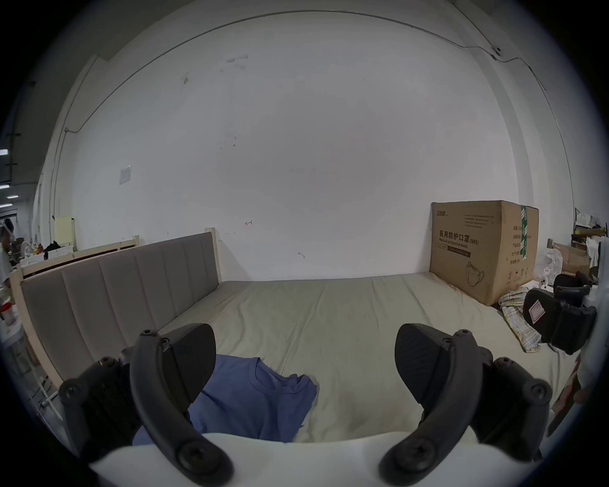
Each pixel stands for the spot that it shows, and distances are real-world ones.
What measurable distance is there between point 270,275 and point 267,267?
65mm

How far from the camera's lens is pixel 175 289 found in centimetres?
69.1

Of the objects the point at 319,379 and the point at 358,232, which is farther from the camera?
the point at 358,232

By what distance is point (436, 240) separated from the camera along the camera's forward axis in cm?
102.4

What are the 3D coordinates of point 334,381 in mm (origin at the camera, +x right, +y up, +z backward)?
(77, -350, -371)

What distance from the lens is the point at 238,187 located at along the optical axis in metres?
1.09

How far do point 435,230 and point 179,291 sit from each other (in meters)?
1.58

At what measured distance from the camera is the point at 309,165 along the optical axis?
1045 millimetres

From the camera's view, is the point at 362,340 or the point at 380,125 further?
the point at 380,125

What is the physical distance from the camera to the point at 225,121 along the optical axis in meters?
1.01

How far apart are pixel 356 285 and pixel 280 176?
31.68 inches

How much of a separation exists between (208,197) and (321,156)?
2.622ft

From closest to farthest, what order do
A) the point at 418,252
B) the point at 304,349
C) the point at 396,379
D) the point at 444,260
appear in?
the point at 396,379, the point at 304,349, the point at 444,260, the point at 418,252

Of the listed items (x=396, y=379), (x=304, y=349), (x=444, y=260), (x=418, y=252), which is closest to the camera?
(x=396, y=379)

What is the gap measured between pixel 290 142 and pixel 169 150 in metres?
1.01

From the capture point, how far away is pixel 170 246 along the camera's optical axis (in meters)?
0.70

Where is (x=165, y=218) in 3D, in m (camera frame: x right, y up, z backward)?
(-1.101, 0.204, -1.149)

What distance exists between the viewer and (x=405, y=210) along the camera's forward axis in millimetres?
1055

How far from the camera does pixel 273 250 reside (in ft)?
3.76

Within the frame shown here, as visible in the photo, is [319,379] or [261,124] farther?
[261,124]

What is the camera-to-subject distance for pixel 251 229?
113.1cm

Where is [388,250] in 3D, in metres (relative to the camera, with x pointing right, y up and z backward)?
(0.552, -0.044, -1.107)

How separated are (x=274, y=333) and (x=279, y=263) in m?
0.60
